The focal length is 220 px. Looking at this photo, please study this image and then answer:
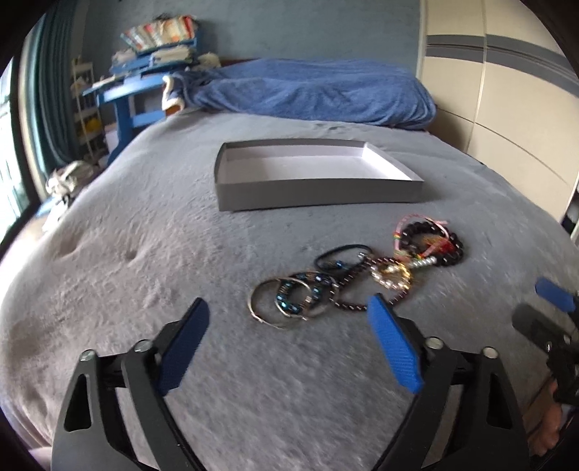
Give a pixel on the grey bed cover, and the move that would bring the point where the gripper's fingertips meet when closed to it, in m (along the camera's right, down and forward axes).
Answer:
(145, 254), offset (-0.148, -0.020, 0.064)

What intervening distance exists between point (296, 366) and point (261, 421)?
43mm

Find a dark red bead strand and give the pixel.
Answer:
[347,306]

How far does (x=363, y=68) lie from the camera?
95.0cm

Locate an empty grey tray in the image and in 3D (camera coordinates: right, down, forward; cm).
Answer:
[318, 194], at (3.5, -5.4, 26.0)

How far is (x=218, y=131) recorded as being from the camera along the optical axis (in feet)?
1.917

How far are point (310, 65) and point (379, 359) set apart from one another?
1.372 meters

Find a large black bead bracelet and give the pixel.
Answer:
(431, 243)

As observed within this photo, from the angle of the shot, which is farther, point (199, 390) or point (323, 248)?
point (323, 248)

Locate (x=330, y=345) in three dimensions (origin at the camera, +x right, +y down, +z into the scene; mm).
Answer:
(27, 70, 135)

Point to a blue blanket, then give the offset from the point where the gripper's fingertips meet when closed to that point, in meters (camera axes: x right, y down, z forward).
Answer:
[308, 94], offset (0.086, -0.707, 0.747)

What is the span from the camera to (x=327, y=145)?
411 millimetres

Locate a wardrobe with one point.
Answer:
(507, 109)

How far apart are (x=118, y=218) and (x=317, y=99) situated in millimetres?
969

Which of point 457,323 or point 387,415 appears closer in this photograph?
point 387,415

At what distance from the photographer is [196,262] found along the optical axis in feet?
0.624

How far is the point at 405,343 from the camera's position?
67 mm

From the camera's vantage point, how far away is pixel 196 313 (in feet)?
0.305

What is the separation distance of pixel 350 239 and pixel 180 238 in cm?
17.8

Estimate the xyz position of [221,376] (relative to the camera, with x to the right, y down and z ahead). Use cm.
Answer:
(-4.2, 8.4, 11.3)

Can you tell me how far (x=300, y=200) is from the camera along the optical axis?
26.1 centimetres

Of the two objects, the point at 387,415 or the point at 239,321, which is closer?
the point at 387,415

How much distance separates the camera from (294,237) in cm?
22.5
